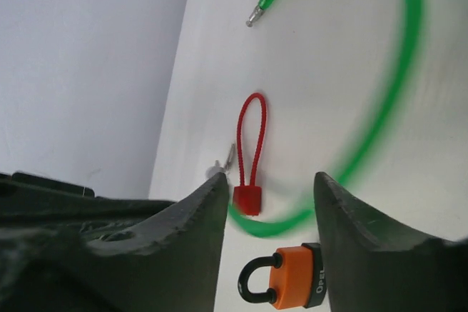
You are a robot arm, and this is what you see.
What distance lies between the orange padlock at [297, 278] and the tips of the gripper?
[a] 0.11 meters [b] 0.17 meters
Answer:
a
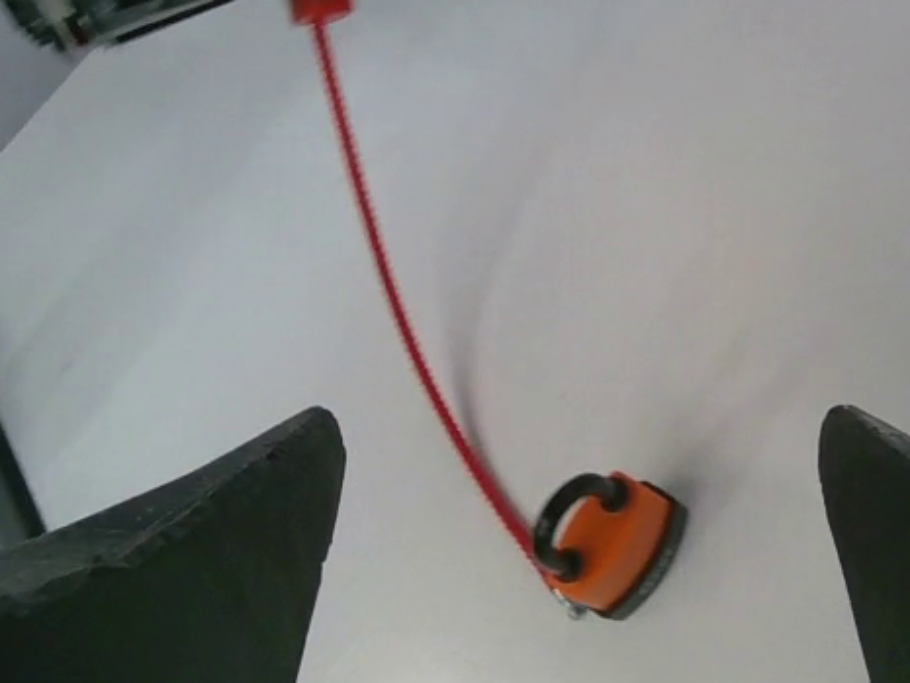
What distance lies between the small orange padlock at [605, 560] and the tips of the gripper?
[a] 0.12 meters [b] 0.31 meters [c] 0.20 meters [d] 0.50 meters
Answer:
a
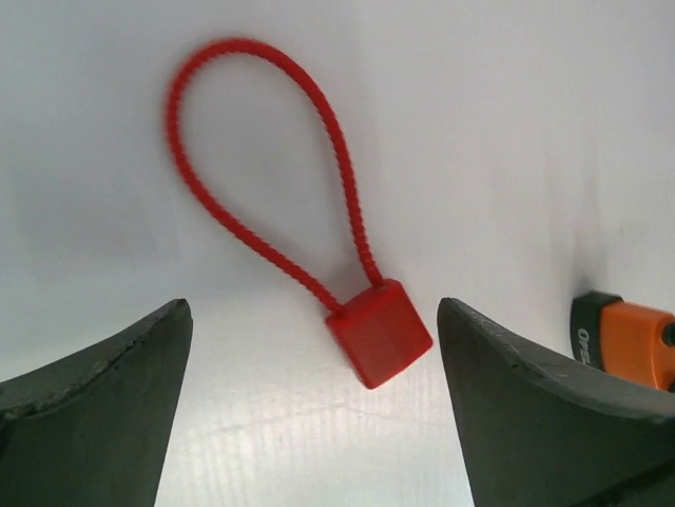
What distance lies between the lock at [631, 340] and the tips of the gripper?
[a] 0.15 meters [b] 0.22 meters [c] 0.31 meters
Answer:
a
